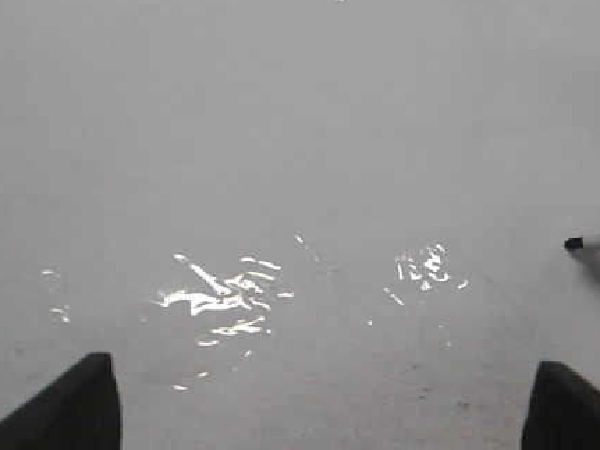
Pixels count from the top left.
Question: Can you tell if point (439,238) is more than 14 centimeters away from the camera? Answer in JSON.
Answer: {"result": true}

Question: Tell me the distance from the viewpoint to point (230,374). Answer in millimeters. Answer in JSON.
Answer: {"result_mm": 235}

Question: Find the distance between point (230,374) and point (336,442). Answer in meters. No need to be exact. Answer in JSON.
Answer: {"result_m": 0.05}

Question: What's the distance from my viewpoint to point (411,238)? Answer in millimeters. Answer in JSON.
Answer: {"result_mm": 263}

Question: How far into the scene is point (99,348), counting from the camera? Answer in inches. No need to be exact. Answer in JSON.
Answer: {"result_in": 9}

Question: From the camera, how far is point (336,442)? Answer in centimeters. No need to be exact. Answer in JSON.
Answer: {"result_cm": 25}

